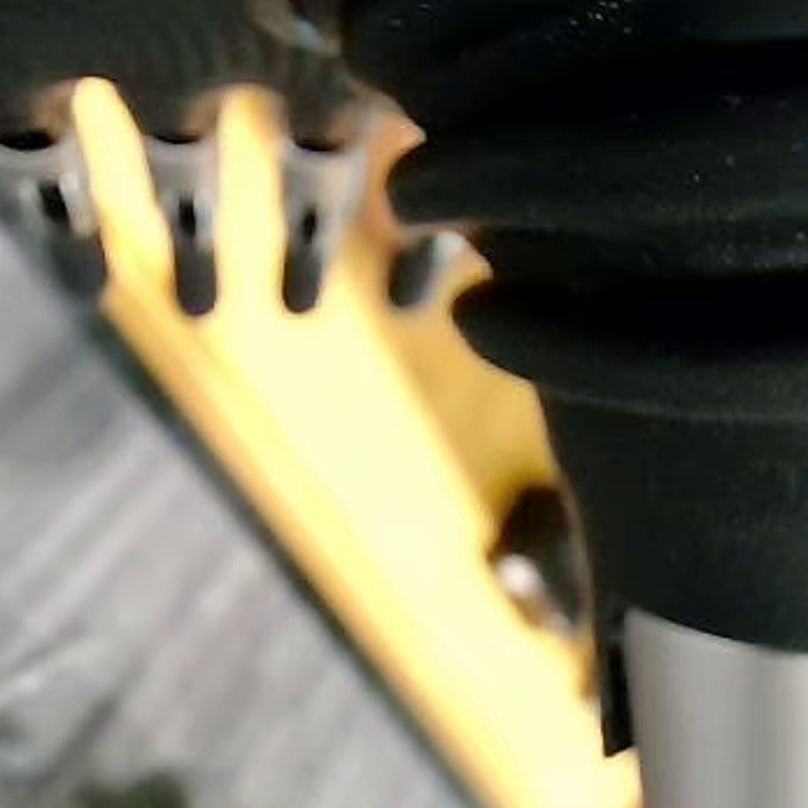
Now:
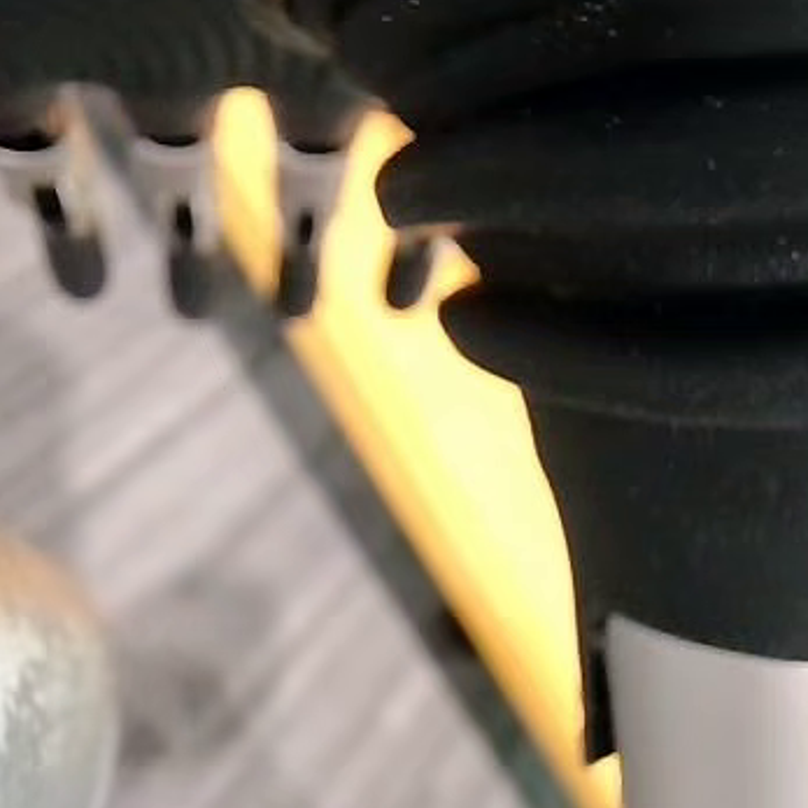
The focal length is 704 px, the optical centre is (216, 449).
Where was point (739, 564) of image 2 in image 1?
on the gripper
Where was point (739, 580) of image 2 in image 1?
on the gripper
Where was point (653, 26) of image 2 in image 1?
on the gripper
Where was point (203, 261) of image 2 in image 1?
on the gripper
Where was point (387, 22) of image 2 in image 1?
on the gripper
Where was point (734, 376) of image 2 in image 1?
on the gripper
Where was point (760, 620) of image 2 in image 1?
on the gripper
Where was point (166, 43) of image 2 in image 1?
on the gripper
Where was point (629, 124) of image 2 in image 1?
on the gripper
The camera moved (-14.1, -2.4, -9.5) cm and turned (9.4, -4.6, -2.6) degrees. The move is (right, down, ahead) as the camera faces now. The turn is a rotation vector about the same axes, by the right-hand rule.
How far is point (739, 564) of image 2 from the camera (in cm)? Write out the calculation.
In image 1: it moves with the camera, so can't triangulate
Depth ≈ 6.7 cm
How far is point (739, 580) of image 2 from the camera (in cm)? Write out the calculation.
In image 1: it moves with the camera, so can't triangulate
Depth ≈ 6.8 cm
